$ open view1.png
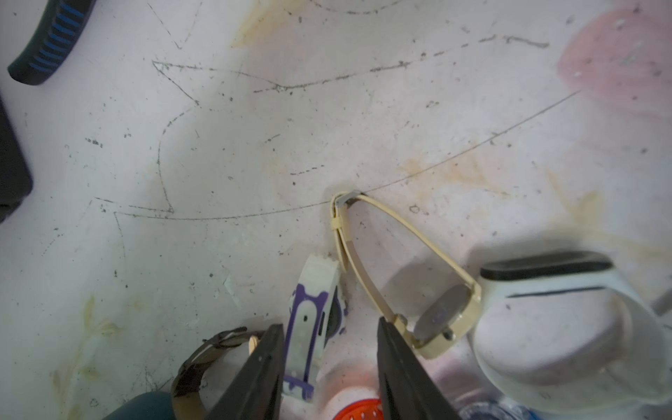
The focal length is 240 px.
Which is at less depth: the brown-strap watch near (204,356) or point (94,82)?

the brown-strap watch near (204,356)

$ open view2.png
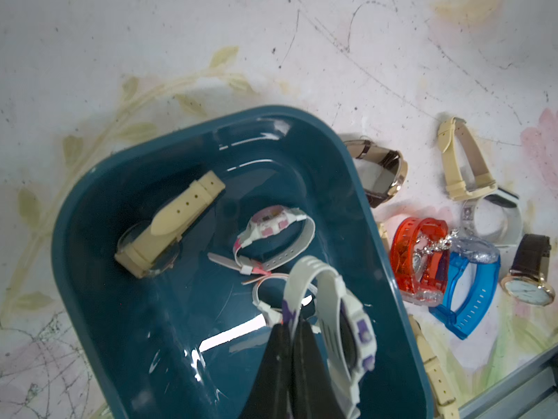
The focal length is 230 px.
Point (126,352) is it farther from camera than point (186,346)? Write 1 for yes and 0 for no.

0

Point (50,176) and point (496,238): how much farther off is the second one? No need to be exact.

about 3 inches

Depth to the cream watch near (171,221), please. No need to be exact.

about 5 inches

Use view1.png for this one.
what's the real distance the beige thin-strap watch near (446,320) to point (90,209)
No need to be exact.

about 10 inches

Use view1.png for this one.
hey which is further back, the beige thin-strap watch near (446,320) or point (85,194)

point (85,194)

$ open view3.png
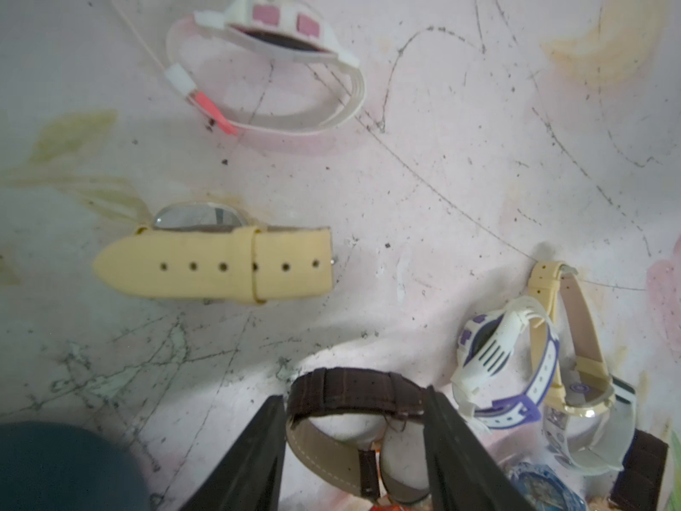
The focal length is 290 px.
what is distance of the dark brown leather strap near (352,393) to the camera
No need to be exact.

about 4 inches

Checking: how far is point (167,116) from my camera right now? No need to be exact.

about 4 inches

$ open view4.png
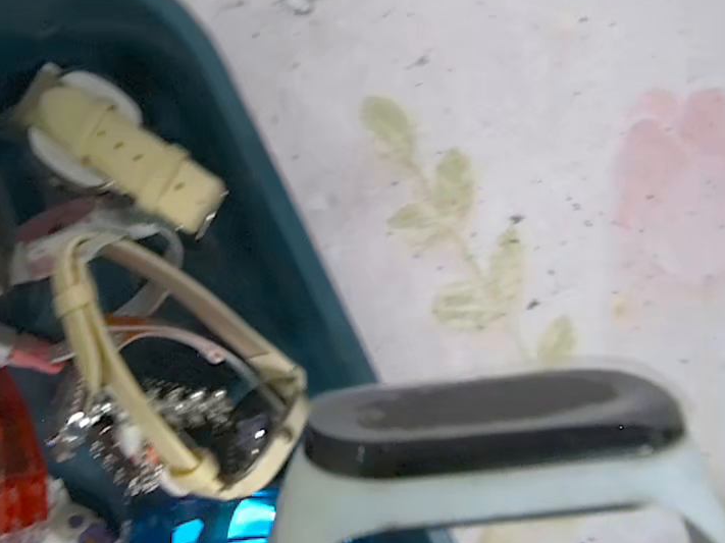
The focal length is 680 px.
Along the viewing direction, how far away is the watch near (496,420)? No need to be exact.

about 3 inches

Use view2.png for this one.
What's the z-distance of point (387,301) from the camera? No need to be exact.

about 6 inches

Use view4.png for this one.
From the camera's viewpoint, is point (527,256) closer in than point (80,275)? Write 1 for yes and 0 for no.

0

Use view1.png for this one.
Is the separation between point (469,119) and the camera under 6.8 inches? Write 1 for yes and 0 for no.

1

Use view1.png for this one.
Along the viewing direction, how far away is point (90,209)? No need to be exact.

about 7 inches

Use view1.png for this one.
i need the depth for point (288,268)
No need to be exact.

about 6 inches

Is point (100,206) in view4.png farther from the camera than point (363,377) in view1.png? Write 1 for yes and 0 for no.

1

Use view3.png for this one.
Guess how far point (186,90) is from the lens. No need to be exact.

about 4 inches

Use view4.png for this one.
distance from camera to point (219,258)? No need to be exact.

about 9 inches

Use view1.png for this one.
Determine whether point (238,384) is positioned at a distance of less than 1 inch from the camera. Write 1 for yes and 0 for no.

0

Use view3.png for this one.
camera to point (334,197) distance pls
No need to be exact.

about 5 inches

